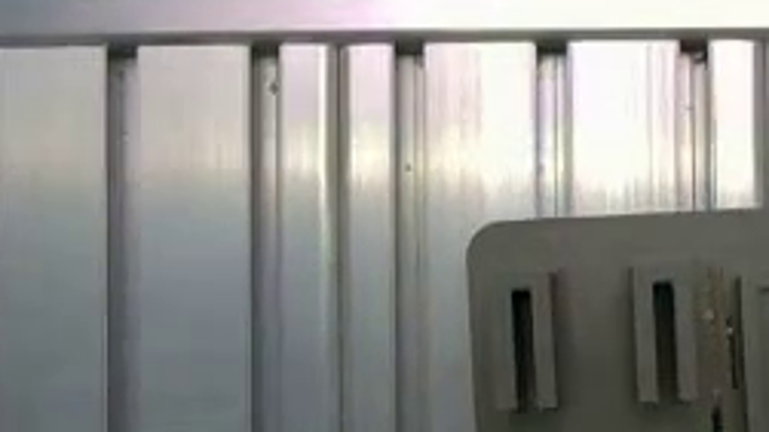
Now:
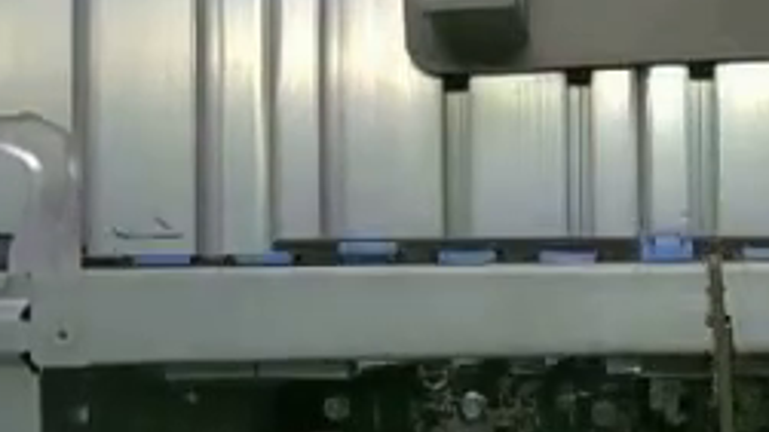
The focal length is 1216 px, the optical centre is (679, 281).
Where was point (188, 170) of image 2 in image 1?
out of view
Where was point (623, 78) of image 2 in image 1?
out of view
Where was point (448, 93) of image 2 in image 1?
out of view
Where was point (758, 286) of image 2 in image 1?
out of view
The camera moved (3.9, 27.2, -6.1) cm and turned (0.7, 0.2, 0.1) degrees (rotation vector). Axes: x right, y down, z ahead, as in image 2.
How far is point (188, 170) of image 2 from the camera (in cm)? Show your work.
Same point in image 1: out of view, so can't triangulate
Depth ≈ 39.0 cm
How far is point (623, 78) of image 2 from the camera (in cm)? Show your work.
Same point in image 1: out of view, so can't triangulate
Depth ≈ 39.4 cm
